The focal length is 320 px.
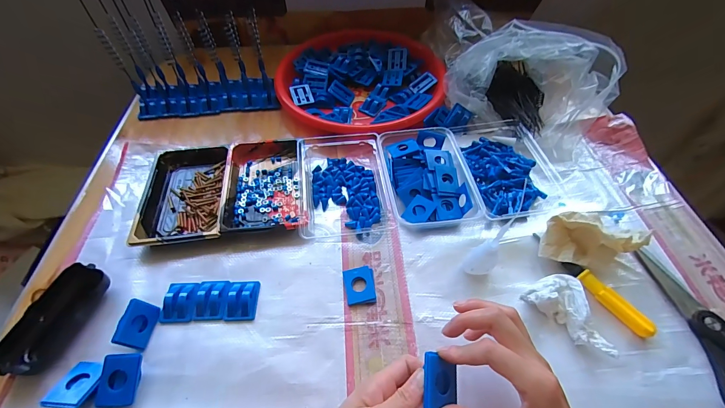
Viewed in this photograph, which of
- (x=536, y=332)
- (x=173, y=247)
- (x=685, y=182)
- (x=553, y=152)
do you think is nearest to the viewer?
(x=536, y=332)

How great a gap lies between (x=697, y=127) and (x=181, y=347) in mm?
1587

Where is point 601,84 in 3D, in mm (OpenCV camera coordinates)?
(370, -184, 494)

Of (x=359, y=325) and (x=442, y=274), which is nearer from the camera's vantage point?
(x=359, y=325)

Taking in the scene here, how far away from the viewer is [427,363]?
10.43 inches

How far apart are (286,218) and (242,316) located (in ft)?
0.440

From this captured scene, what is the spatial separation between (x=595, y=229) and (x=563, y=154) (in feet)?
0.561

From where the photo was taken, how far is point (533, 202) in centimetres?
44.4

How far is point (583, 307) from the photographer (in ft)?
1.082

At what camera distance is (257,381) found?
313 mm

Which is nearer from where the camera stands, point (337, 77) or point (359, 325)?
point (359, 325)

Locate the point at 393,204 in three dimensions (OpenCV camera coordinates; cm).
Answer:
(4.2, 0.1, 43.2)

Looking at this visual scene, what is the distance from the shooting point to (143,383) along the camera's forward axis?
12.31 inches

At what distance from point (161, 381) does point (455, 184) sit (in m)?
0.403

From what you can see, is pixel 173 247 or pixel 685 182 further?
pixel 685 182

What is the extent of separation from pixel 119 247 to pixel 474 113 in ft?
1.816

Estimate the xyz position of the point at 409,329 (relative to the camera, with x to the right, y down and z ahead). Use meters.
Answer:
(0.051, 0.135, 0.342)

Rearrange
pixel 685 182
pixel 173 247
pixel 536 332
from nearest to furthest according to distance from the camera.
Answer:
1. pixel 536 332
2. pixel 173 247
3. pixel 685 182

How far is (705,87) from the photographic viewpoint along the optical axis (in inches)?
39.70

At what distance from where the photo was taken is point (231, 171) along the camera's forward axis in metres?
0.458

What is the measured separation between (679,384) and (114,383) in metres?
0.541

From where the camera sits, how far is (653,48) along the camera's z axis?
101.7 centimetres

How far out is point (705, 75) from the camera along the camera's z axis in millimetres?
983
